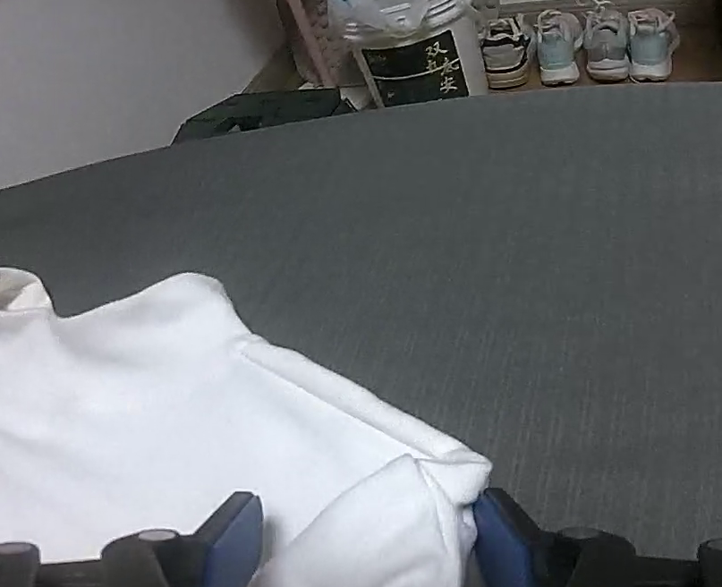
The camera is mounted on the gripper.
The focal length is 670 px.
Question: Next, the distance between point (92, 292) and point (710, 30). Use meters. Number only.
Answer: 1.263

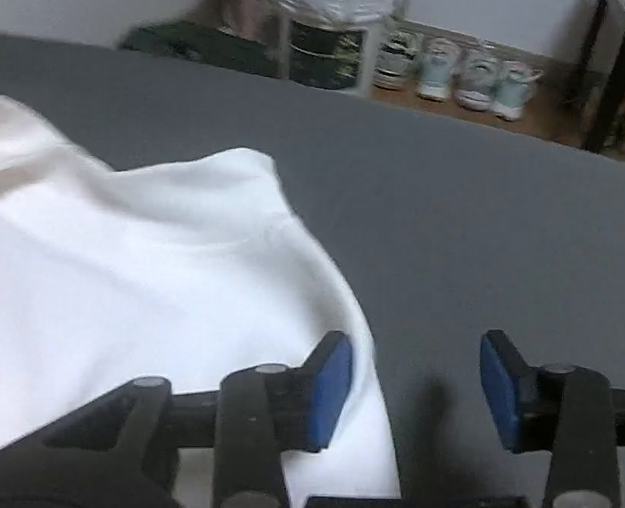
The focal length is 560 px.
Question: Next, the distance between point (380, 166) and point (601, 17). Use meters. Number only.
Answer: 1.144

